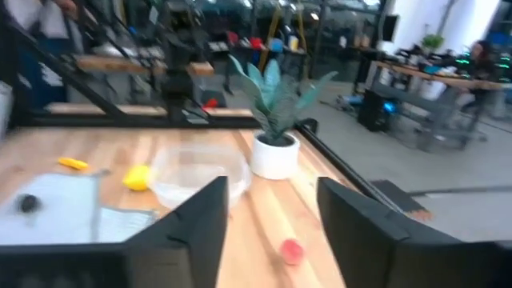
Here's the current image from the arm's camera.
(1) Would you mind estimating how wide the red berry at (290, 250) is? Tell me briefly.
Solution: 3.0cm wide.
